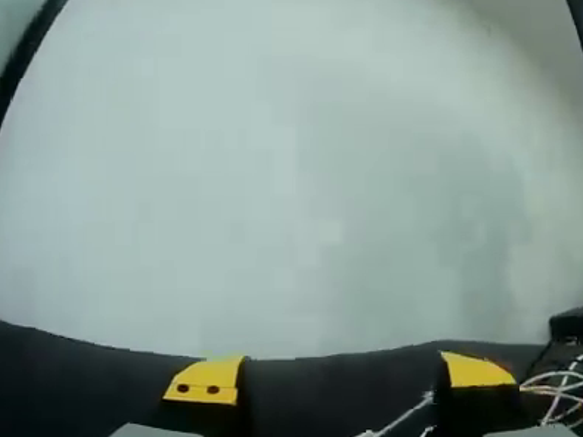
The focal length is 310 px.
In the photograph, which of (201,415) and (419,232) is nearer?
(201,415)

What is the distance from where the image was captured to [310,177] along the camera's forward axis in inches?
28.24

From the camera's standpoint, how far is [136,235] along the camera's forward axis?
562mm

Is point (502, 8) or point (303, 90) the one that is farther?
point (502, 8)

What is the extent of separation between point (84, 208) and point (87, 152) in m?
0.12

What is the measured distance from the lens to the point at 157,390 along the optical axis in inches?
12.80

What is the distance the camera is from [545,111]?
1.32 metres

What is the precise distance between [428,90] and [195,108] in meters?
0.77

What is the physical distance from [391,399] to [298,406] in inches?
4.69

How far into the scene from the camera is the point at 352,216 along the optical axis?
2.408 feet

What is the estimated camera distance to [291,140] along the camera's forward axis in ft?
2.36

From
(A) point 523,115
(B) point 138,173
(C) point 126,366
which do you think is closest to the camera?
(C) point 126,366

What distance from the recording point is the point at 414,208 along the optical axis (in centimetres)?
80.4

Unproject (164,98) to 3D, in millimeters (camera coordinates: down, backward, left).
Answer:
(-266, -629, 296)

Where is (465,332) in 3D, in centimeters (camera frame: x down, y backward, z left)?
(35.3, -79.2, -51.5)

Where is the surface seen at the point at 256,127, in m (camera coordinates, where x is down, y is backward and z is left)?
(-0.206, -0.694, 0.086)

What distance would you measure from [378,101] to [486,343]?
73.8 centimetres

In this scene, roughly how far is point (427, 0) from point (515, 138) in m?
0.78

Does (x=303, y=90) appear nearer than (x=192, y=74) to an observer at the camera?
No

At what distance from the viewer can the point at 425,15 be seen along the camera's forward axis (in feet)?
3.50

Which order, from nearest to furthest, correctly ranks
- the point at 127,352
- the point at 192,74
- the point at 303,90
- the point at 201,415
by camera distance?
the point at 201,415, the point at 127,352, the point at 192,74, the point at 303,90

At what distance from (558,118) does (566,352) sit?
1.81 m

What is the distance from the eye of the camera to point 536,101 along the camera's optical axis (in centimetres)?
129.1
